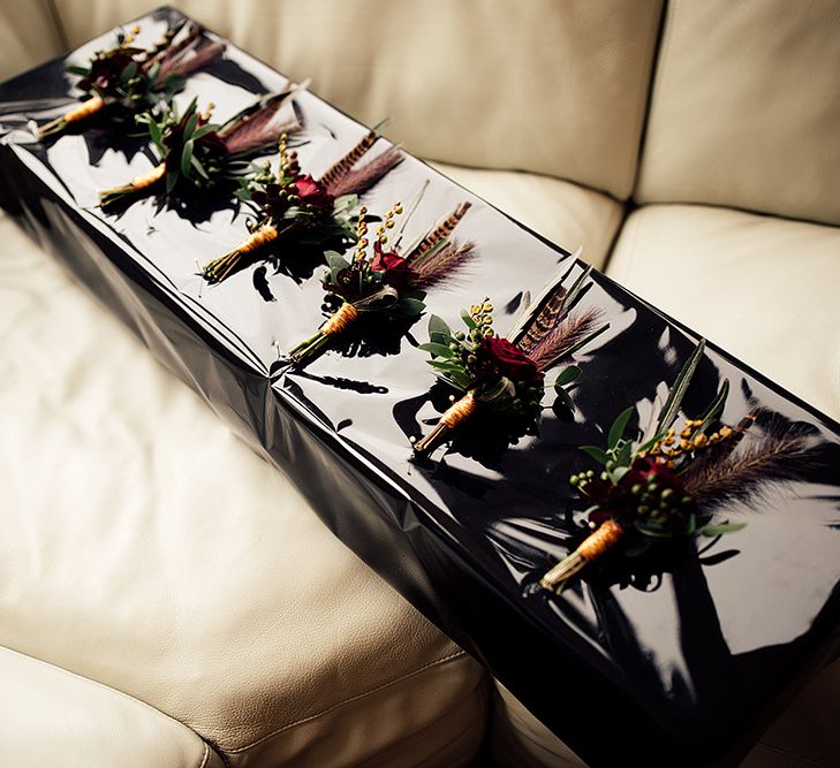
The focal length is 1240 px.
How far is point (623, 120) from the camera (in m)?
0.848
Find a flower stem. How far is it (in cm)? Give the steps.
Location: (583, 554)
Edge pixels: (543, 586), (620, 525)
Apparent span = sqrt((620 - 543)^2 + (586 - 525)^2) = 98 px
Actual span: about 4.6 cm
Distance from the camera = focal length * actual span / apparent span = 1240 * 4.6 / 98 = 58.2 cm
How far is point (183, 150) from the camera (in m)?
0.759
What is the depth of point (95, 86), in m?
0.825
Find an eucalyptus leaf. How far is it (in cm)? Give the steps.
Location: (680, 388)
Edge pixels: (658, 432), (704, 339)
Apparent span = sqrt((704 - 658)^2 + (432 - 339)^2) = 104 px
Actual span: about 5.3 cm
Distance from the camera = focal length * actual span / apparent span = 1240 * 5.3 / 104 = 63.2 cm
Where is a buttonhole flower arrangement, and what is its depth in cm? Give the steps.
Location: (674, 477)
Edge pixels: (540, 580), (792, 428)
Apparent span = sqrt((792 - 540)^2 + (580 - 428)^2) = 294 px
Actual span: about 14.2 cm
Distance from the camera = focal length * actual span / apparent span = 1240 * 14.2 / 294 = 59.9 cm
